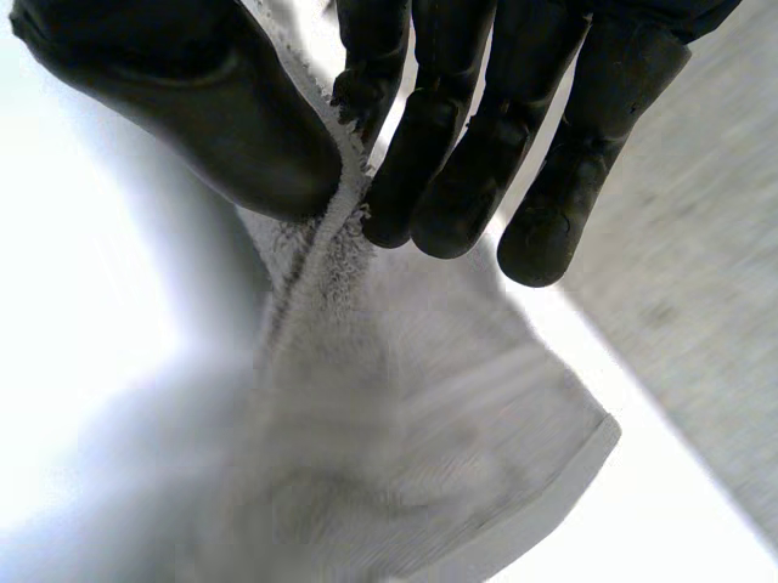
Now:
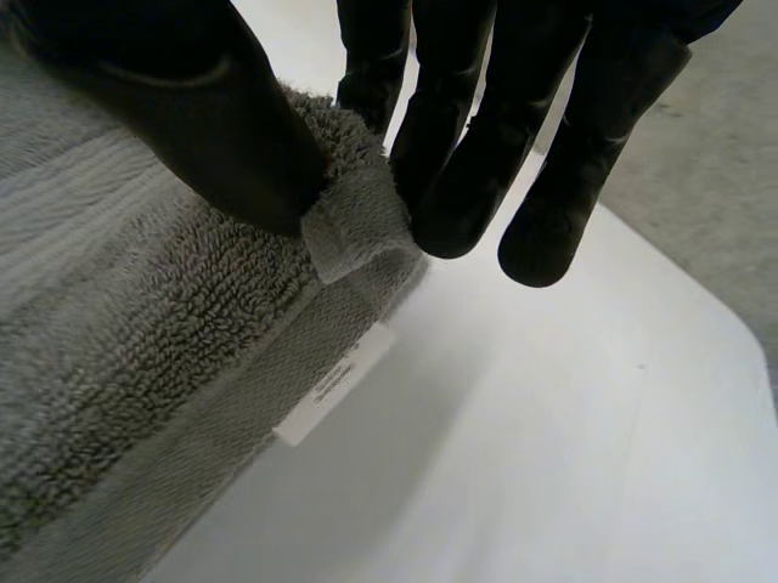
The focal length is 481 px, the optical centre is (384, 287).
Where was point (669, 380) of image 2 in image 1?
out of view
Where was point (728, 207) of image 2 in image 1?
out of view
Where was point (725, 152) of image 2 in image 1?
out of view
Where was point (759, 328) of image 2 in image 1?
out of view
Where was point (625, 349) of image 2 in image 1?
out of view
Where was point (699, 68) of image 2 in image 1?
out of view
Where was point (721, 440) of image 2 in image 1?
out of view
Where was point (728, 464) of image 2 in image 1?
out of view
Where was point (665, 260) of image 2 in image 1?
out of view
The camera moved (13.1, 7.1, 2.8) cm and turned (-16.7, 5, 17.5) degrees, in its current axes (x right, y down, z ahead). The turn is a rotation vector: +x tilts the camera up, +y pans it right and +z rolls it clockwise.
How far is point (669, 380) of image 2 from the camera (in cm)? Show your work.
Match in image 1: out of view, so can't triangulate
Depth by eye ≈ 34.3 cm
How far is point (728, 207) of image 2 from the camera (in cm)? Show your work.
Match in image 1: out of view, so can't triangulate
Depth by eye ≈ 47.3 cm
